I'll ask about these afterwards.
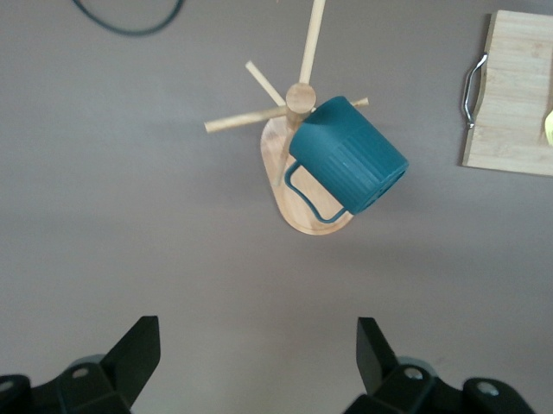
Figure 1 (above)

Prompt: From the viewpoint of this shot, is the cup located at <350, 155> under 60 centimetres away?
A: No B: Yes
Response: B

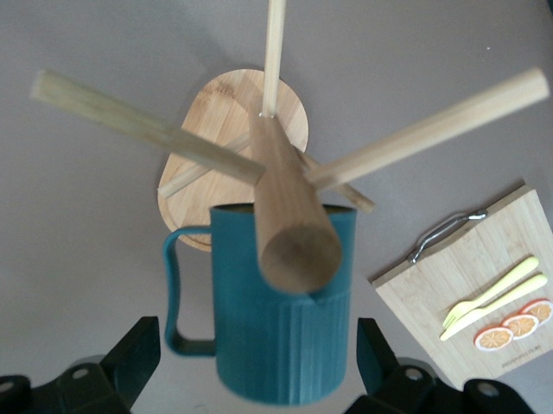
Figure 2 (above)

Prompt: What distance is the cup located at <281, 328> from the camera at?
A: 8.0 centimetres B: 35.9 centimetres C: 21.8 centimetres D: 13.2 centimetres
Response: D

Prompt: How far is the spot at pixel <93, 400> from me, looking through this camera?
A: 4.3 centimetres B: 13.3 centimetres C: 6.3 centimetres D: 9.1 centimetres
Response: D

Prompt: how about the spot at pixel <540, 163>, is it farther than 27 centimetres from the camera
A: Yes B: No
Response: A

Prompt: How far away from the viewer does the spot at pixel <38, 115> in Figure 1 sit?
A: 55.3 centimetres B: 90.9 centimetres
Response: A

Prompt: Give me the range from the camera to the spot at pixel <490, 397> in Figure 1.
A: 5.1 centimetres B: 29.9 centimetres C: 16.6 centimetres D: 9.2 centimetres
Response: D

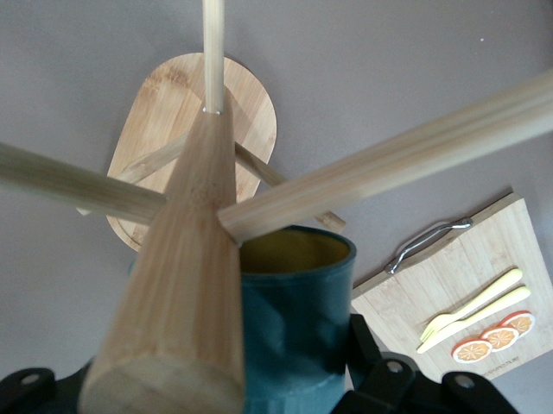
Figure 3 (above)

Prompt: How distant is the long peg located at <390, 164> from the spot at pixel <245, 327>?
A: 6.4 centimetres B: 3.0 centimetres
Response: A

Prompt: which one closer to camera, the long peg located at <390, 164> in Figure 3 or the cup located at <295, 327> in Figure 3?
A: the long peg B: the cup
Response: A

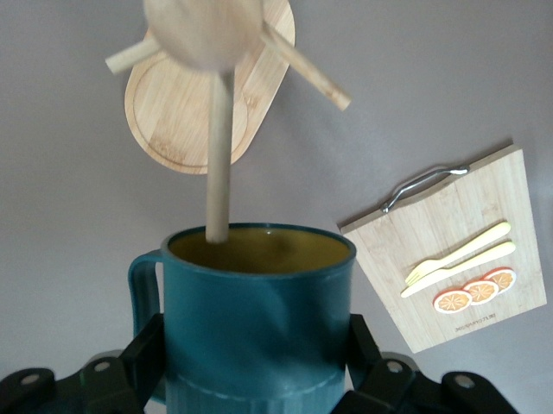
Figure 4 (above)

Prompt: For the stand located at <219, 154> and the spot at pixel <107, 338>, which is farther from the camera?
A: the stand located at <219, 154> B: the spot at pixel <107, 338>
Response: B

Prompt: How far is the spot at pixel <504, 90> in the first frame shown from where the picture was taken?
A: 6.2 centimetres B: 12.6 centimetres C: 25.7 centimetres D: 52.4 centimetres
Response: D

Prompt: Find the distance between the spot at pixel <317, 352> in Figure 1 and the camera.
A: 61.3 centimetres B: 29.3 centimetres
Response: A

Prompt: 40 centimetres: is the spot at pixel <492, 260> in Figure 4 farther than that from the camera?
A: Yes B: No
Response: A

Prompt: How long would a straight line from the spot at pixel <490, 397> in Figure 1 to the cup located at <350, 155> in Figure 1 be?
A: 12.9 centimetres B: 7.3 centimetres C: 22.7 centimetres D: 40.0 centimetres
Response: C

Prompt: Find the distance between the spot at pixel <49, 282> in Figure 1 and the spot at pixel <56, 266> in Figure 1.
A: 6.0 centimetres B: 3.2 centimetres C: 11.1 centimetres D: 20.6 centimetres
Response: B

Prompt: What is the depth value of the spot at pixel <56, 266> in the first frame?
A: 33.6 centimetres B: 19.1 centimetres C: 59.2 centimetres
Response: C

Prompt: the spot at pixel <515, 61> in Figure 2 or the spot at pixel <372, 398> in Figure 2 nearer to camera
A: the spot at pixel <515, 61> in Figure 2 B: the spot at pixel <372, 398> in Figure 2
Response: B

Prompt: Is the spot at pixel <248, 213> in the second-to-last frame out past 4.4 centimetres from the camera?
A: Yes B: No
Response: A

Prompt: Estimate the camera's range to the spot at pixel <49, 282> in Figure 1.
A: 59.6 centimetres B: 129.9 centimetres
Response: A

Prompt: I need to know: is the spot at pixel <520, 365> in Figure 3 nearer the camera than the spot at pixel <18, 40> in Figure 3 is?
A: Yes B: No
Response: B

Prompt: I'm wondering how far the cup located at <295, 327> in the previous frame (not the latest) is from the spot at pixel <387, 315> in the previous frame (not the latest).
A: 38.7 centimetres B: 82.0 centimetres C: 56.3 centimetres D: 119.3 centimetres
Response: A

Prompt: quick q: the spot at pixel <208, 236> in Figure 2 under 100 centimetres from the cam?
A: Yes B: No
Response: A

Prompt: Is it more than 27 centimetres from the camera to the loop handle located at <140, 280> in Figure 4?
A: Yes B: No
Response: B

